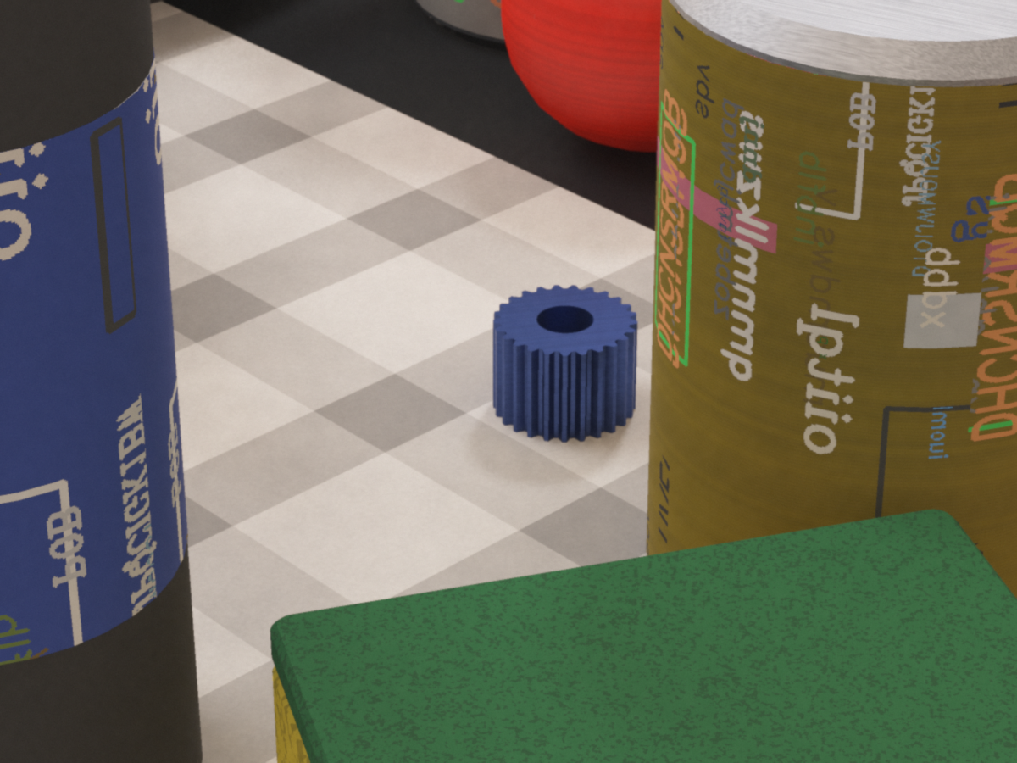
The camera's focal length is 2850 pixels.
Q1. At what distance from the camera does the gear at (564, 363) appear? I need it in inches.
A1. 19.7 inches

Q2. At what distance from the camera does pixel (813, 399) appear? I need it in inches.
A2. 16.4 inches

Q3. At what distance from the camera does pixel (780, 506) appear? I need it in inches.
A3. 16.9 inches

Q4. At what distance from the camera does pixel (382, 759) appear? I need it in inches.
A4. 14.4 inches

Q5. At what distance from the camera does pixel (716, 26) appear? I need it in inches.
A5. 15.8 inches

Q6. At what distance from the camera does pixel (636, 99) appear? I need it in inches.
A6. 22.9 inches

